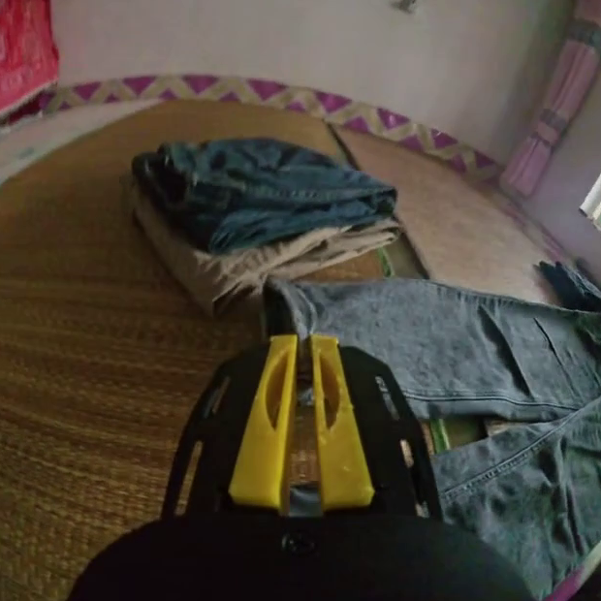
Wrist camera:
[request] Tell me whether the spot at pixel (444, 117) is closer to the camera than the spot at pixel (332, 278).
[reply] nope
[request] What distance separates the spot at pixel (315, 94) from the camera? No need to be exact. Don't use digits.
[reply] one hundred sixty-two centimetres
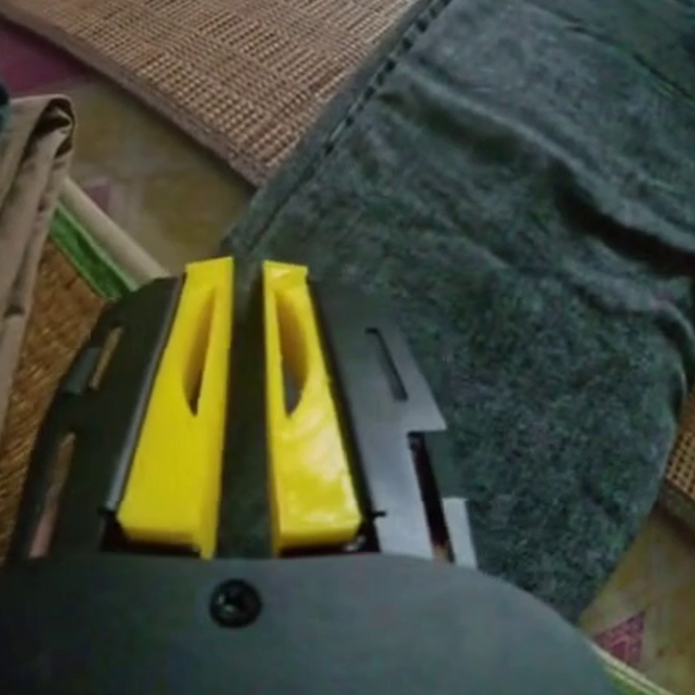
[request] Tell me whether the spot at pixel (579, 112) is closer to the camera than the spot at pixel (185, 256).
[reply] nope
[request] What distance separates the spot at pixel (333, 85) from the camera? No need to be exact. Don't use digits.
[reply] twenty-nine centimetres
